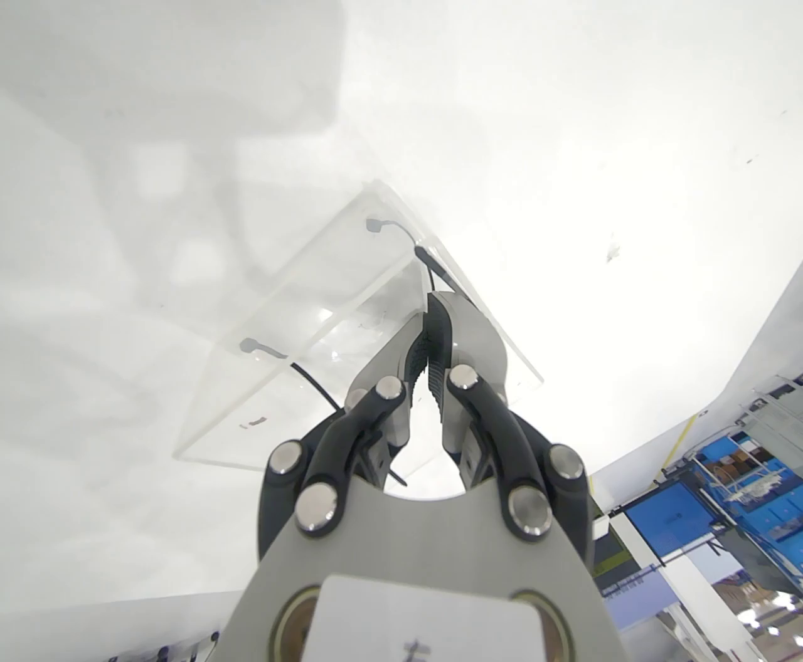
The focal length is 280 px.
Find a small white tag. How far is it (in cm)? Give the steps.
Pixel: (364, 619)
Edges: (313, 618), (539, 618)
Size in the image = 539 - 313 = 226 px
True size ≈ 3.6 cm
Depth = focal length × true size / size in the image = 280 × 3.6 / 226 = 4.5 cm
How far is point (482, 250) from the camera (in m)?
0.122
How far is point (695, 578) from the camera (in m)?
3.751
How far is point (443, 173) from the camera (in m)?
0.097
